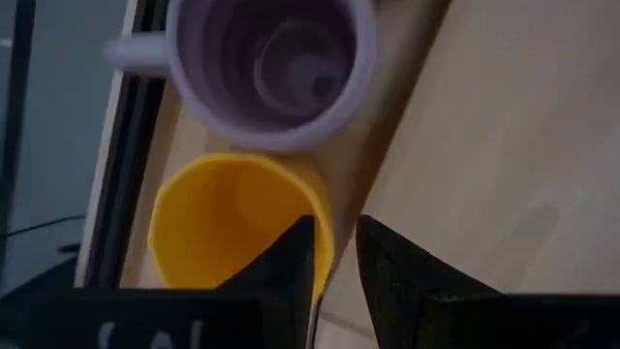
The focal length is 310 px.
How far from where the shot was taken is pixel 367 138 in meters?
0.205

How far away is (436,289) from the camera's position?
2.35 inches

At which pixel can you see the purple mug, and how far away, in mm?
(271, 67), 199 mm

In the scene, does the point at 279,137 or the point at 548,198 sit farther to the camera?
the point at 548,198

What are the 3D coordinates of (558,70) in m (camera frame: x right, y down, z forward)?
(0.125, -0.054, 0.157)

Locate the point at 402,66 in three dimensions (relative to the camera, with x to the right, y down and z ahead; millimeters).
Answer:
(55, -67, 190)

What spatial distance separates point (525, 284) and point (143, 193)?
0.855 feet

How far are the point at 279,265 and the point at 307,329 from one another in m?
0.028

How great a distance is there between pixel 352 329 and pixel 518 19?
19.4 cm

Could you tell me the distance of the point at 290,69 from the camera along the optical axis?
19.8 cm

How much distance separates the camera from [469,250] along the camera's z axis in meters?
0.176

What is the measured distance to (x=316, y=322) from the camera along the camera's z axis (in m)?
0.199

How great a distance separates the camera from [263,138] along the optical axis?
12.0cm

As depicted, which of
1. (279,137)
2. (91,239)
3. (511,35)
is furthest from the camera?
(91,239)

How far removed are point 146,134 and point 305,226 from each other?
179mm

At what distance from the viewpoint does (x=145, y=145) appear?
225 mm

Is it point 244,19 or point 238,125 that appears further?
point 244,19

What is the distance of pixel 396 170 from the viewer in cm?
17.4
